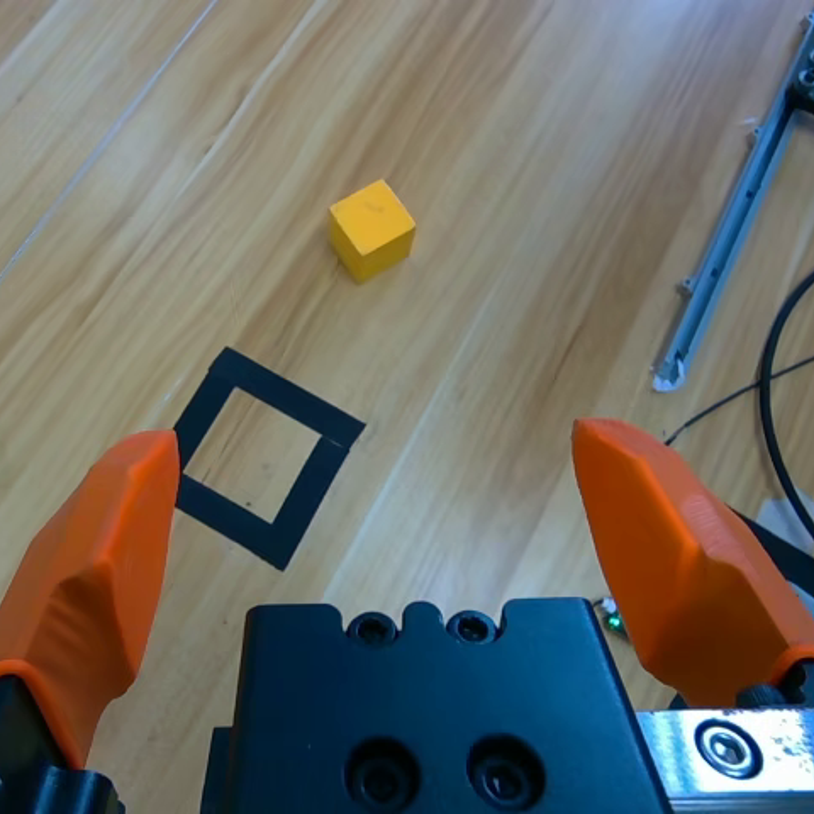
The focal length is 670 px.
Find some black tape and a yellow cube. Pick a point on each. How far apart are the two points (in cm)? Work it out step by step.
Black tape: at (272, 541), depth ≈ 39.4 cm
Yellow cube: at (373, 228), depth ≈ 40.6 cm
Offset in the image plane ≈ 19.8 cm
Depth offset = 40.6 − 39.4 = 1.2 cm
Total distance = √(offset in the image plane² + depth offset²) = √(19.8² + 1.2²) = 19.8 cm
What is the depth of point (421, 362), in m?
0.425
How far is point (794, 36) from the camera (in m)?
0.499
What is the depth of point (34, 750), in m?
0.079
